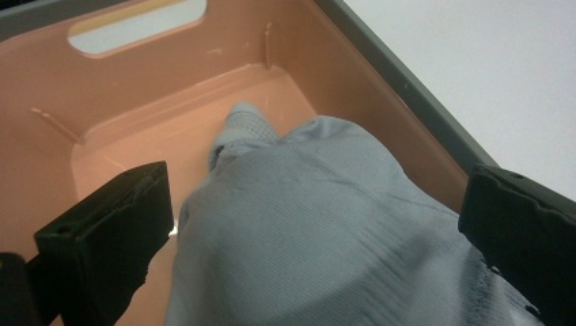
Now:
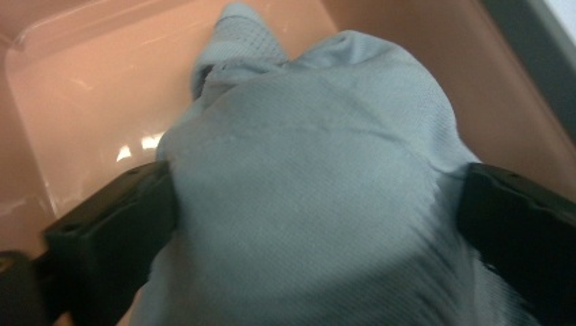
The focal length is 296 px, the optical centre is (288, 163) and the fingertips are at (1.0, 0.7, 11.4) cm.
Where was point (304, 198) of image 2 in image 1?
[282, 225]
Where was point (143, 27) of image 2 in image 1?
[171, 123]
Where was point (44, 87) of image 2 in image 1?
[96, 169]
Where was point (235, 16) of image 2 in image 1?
[241, 111]
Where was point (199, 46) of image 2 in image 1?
[213, 134]
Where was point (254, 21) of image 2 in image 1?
[254, 114]
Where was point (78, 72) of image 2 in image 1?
[120, 158]
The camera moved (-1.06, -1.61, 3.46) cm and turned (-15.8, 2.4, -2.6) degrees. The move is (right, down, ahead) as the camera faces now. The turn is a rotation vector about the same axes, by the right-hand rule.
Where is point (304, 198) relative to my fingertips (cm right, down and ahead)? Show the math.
Same point in image 1: (282, 225)
Lens distortion: small
Corrected for the turn = (282, 225) rotated by (15.8, -2.4, 2.6) degrees = (269, 142)
Shift in y = 142 - 198 = -56 px
Pixels from centre = 142 - 163 = -21 px
Depth = (focal length * move down - pixels from centre * move ahead) / shift = (296 * (-1.61) - (-21) * 3.46) / (-56) = (-476.56 - (-72.66)) / (-56) = -403.9 / (-56) = 7.2 cm
Right of the camera = (x - centre x) * depth / focal length = (304 - 288) * 7.2 / 296 = 0.4 cm
Down from the camera = (y - centre y) * depth / focal length = (198 - 163) * 7.2 / 296 = 0.9 cm
From the fingertips = (right, down, depth) - fingertips = (0.4, 0.9, 7.2) - (1.0, 0.7, 11.4) = (-0.6, 0.2, -4.2) cm
Between the fingers? maybe
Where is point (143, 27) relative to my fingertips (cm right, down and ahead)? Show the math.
Same point in image 1: (171, 123)
Lens distortion: small
Corrected for the turn = (171, 123) rotated by (15.8, -2.4, 2.6) degrees = (150, 26)
Shift in x = 150 - 143 = 7 px, too small to triangulate
Depth by eye ~ 16.5 cm
Right of the camera = (x - centre x) * depth / focal length = (143 - 288) * 16.5 / 296 = -8.1 cm
Down from the camera = (y - centre y) * depth / focal length = (27 - 163) * 16.5 / 296 = -7.6 cm
From the fingertips = (right, down, depth) - fingertips = (-8.1, -7.6, 16.5) - (1.0, 0.7, 11.4) = (-9.1, -8.3, 5.1) cm
Between the fingers? no
